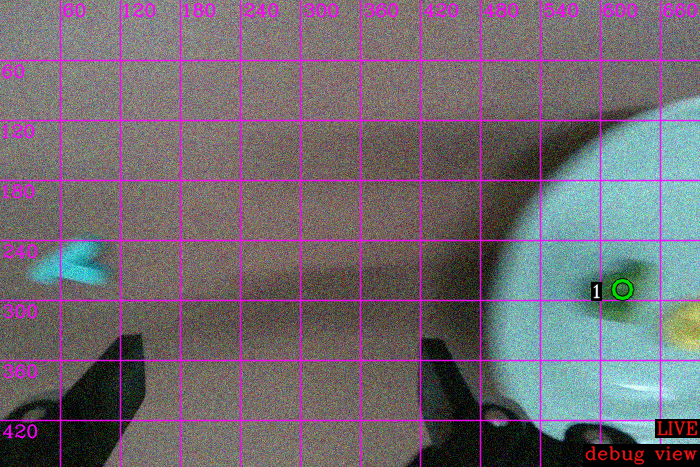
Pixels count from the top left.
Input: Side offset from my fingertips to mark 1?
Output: Right: 16.2 centimeters.
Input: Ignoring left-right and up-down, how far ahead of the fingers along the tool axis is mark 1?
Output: Roughly 6.4 centimeters.
